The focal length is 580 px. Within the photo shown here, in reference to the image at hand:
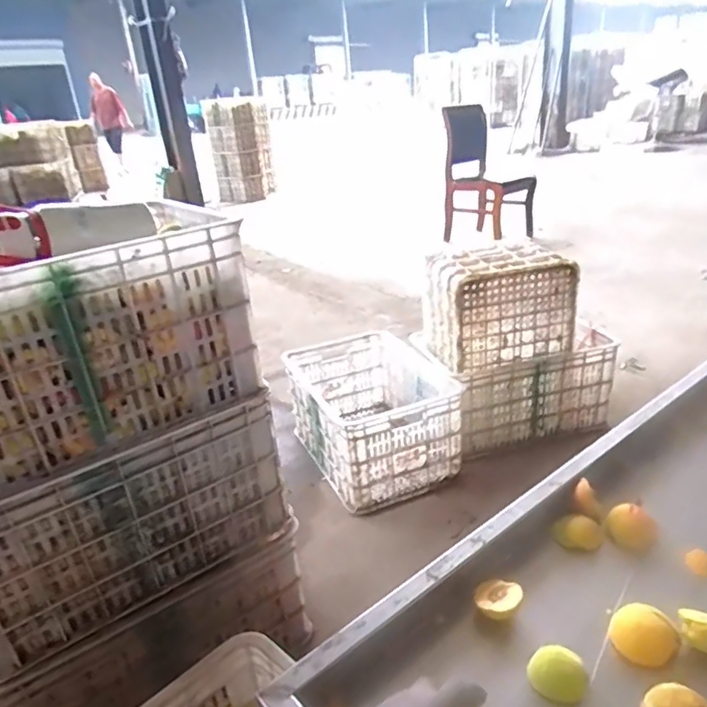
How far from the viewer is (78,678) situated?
0.87 meters

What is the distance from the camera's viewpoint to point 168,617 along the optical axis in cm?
92.7

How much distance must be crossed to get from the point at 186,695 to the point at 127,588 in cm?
19.7

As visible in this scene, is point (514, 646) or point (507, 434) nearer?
point (514, 646)

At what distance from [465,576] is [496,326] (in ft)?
3.17

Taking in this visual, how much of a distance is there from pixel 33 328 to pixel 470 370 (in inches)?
45.42

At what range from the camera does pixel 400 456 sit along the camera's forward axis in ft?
4.86

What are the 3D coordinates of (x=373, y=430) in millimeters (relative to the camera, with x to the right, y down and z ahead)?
(51, 194, 1424)

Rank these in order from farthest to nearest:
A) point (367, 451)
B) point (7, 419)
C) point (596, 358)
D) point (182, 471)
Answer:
point (596, 358), point (367, 451), point (182, 471), point (7, 419)

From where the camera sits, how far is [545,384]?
165.4cm

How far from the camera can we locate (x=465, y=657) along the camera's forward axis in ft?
2.08

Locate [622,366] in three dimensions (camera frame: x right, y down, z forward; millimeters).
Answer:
(1029, 53, 2182)

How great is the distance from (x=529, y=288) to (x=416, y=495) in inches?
24.94

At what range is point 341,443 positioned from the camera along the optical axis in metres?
1.44

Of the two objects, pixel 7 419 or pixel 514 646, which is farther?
pixel 7 419

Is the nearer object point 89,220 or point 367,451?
point 89,220

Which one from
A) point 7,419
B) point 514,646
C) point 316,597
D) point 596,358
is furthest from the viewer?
point 596,358

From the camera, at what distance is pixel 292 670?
1.828 ft

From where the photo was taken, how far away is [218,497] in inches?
36.84

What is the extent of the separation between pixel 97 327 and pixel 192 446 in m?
0.23

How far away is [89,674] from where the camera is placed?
87.8 cm

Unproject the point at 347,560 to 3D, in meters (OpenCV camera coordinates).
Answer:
(-0.014, 0.512, 1.394)

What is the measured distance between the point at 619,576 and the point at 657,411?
40.9cm
